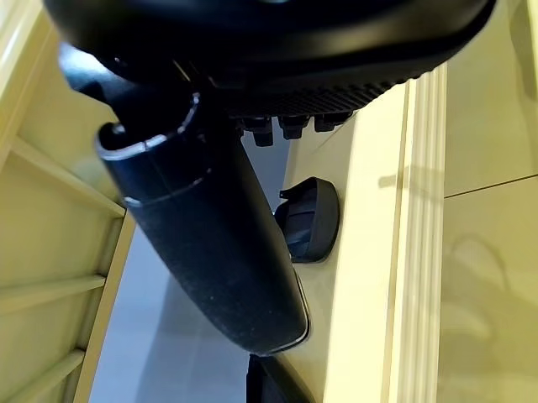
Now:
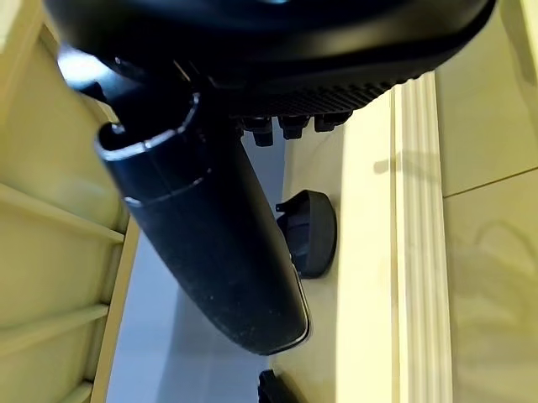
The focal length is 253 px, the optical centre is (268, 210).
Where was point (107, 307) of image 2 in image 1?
[103, 279]
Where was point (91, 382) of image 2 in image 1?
[83, 350]
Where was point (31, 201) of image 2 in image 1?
[44, 162]
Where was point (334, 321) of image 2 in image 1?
[330, 304]
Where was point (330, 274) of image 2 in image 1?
[330, 258]
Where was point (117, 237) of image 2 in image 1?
[117, 209]
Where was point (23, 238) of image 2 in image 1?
[32, 198]
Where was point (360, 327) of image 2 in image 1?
[356, 308]
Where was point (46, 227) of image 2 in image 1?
[54, 191]
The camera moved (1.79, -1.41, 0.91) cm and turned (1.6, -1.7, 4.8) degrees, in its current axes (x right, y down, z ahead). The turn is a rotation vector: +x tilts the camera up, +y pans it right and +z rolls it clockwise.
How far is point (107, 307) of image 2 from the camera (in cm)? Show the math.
Match in image 1: (103, 279)
Lens distortion: small
With the camera's turn undone = (103, 279) rotated by (-1.6, 1.7, -4.8) degrees = (119, 298)
Parallax in x = 119 - 107 = 12 px
Pixels from centre = 119 - 268 = -149 px
Depth = (focal length * move right - pixels from centre * move ahead) / parallax = (253 * 1.79 - (-149) * 0.91) / 12 = (452.87 - (-135.59)) / 12 = 588.46 / 12 = 49.0 cm
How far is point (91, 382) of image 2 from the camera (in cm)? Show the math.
Match in image 1: (83, 350)
Lens distortion: small
With the camera's turn undone = (83, 350) rotated by (-1.6, 1.7, -4.8) degrees = (104, 371)
Parallax in x = 104 - 91 = 13 px
Pixels from centre = 104 - 268 = -164 px
Depth = (focal length * move right - pixels from centre * move ahead) / parallax = (253 * 1.79 - (-164) * 0.91) / 13 = (452.87 - (-149.24)) / 13 = 602.11 / 13 = 46.3 cm
